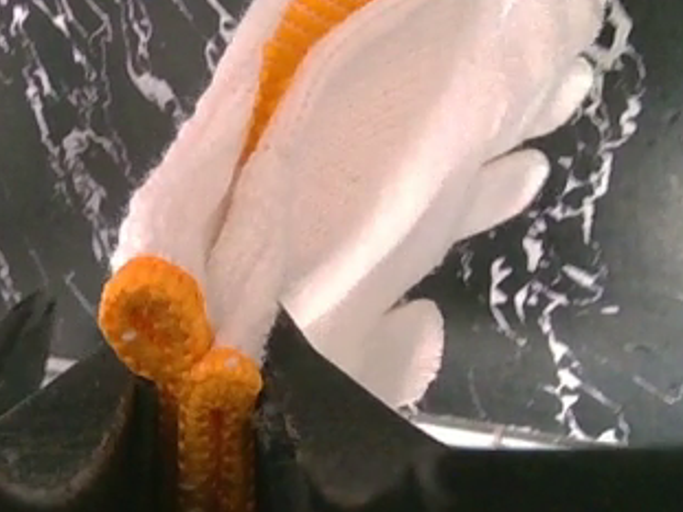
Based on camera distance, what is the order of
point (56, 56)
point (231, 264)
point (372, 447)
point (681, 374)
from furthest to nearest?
point (56, 56), point (681, 374), point (231, 264), point (372, 447)

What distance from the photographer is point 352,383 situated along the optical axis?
0.323ft

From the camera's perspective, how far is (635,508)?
0.03 meters

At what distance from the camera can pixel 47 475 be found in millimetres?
68

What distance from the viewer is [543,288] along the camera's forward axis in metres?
0.36

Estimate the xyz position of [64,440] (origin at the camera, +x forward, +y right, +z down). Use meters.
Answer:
(0.078, -0.025, 0.017)

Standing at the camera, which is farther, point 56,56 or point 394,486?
point 56,56

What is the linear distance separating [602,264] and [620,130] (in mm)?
55

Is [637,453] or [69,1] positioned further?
[69,1]

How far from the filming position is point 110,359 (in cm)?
10.2

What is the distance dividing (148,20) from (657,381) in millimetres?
276

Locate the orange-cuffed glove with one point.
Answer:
[400,124]

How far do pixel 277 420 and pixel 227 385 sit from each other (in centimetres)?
1.5

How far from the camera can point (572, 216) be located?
343 millimetres

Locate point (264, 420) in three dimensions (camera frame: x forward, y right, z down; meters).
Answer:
(0.089, -0.008, 0.017)

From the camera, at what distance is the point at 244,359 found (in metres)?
0.10

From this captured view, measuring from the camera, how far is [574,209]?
0.34m

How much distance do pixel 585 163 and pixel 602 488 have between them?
1.016 ft
